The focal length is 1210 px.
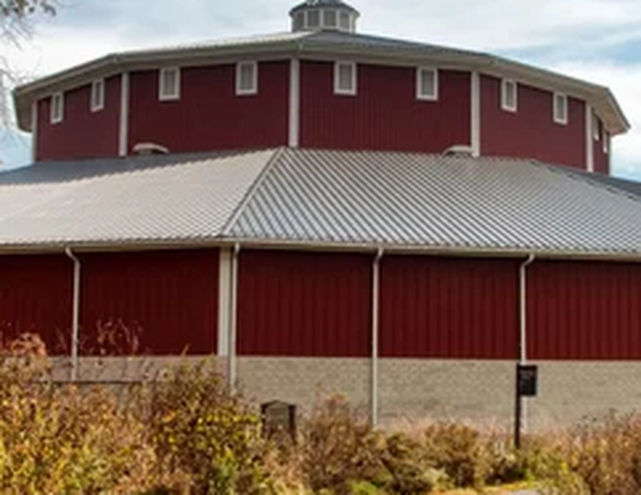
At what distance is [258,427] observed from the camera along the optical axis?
533 inches

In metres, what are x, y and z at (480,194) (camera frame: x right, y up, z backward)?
(3.91, 1.29, -29.23)

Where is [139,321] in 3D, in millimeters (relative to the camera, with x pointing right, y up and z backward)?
(-3689, -1513, -25304)

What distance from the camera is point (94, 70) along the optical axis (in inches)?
1388

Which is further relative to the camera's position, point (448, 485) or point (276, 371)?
point (276, 371)

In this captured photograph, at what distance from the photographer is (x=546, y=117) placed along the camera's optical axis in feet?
114

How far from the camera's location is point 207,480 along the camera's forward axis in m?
12.4

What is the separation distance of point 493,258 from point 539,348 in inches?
85.7

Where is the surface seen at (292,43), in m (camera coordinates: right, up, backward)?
(-0.71, 5.35, -31.79)

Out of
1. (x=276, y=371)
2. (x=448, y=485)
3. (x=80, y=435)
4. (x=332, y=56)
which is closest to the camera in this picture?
(x=80, y=435)

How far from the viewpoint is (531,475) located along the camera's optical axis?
793 inches

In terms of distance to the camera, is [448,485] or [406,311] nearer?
[448,485]

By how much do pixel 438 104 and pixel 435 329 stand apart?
9.17m

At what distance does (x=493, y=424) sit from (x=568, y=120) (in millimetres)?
15371

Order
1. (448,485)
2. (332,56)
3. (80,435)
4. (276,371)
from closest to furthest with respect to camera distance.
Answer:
1. (80,435)
2. (448,485)
3. (276,371)
4. (332,56)

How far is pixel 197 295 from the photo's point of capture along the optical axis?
81.6 ft

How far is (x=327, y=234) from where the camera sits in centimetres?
2502

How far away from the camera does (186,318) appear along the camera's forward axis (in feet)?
81.7

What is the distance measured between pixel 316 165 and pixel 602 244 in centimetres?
780

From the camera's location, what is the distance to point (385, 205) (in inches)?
1083

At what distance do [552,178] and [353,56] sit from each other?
244 inches

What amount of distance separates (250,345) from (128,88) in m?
12.2

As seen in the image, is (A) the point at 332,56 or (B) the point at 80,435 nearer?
(B) the point at 80,435
